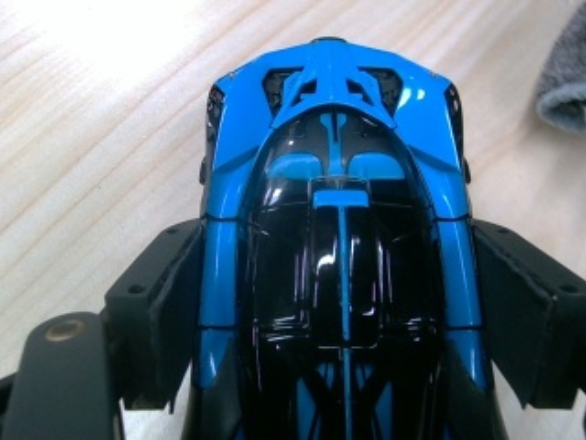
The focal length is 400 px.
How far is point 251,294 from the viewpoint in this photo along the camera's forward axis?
3.09 inches

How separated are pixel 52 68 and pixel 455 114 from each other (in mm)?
141

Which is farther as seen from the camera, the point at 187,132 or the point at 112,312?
the point at 187,132

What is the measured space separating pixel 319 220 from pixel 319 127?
0.03m

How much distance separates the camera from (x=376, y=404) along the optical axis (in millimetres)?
72

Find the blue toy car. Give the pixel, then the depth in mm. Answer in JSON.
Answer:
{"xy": [337, 184], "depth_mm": 82}

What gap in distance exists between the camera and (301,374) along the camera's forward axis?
73 millimetres

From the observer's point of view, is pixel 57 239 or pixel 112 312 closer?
pixel 112 312

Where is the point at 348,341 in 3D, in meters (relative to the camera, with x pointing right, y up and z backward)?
(0.010, -0.022, -0.073)

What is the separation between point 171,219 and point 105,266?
0.02 metres

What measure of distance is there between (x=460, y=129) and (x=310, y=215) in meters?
0.04

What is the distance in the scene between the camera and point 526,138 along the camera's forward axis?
13.6 centimetres

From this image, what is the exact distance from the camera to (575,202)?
0.418 ft

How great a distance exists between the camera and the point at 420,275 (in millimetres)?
78

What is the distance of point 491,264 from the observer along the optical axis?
0.249 feet

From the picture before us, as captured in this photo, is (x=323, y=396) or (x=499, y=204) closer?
(x=323, y=396)

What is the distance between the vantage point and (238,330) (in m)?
0.08

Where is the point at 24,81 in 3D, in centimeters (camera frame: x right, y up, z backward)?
(-9.8, 5.1, -14.4)
